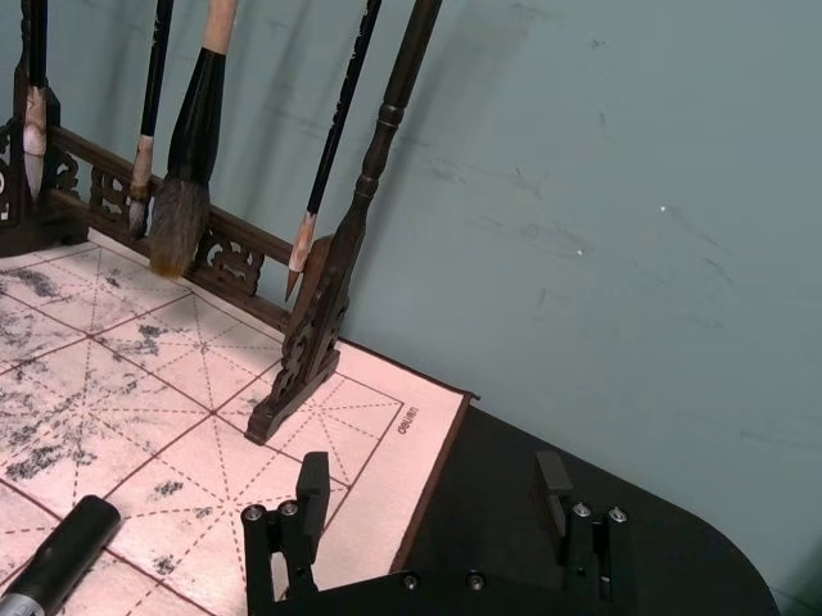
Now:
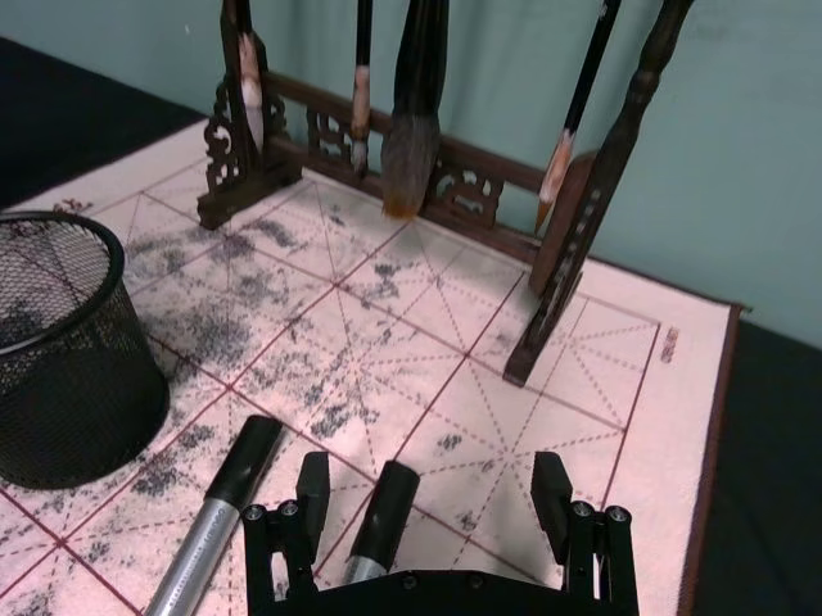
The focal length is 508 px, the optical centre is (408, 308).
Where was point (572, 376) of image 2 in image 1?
[313, 439]
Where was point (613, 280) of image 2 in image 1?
[371, 365]
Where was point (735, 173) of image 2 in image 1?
[463, 283]
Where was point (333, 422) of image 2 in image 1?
[37, 463]
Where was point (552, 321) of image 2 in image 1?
[299, 385]
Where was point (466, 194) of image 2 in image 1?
[233, 263]
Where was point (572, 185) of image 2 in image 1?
[315, 260]
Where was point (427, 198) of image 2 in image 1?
[197, 263]
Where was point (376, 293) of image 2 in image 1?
[133, 349]
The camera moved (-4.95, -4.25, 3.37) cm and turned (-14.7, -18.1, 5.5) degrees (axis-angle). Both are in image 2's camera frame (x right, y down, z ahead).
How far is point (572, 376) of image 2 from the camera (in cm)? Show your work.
Same point in image 1: (313, 439)
Lens distortion: small
Without the rotation = (313, 439) rotated by (14.7, 18.1, -5.5) degrees = (482, 305)
Shift in x = 482 − 572 = -90 px
Pixels from centre = 482 − 408 = 74 px
Depth = (focal length × move right − pixels from centre × move ahead) ÷ shift = (508 × (-4.95) − 74 × 3.37) ÷ (-90) = (-2514.6 − 249.38) ÷ (-90) = -2763.98 ÷ (-90) = 30.7 cm
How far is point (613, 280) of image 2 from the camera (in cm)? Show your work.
Same point in image 1: (371, 365)
Lens distortion: small
Without the rotation = (371, 365) rotated by (14.7, 18.1, -5.5) degrees = (534, 228)
Shift in x = 534 − 613 = -79 px
Pixels from centre = 534 − 408 = 126 px
Depth = (focal length × move right − pixels from centre × move ahead) ÷ shift = (508 × (-4.95) − 126 × 3.37) ÷ (-79) = (-2514.6 − 424.62) ÷ (-79) = -2939.22 ÷ (-79) = 37.2 cm
